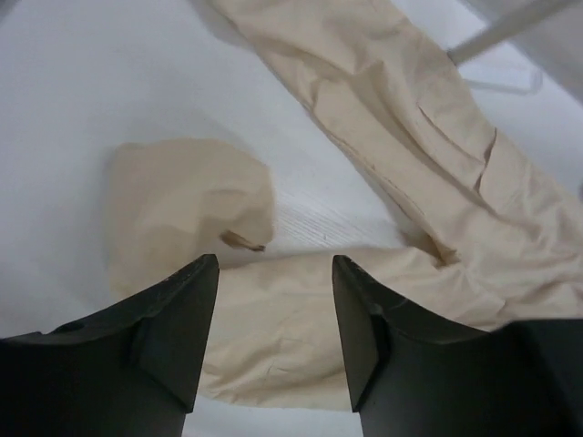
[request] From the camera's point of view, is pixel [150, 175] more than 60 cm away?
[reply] nope
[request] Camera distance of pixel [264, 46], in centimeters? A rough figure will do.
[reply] 43 cm
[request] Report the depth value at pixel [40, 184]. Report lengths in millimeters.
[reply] 359 mm
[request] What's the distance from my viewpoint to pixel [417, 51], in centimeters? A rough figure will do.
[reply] 47 cm
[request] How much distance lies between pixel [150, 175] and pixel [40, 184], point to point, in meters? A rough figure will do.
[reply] 0.11 m
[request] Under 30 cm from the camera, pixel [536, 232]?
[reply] nope
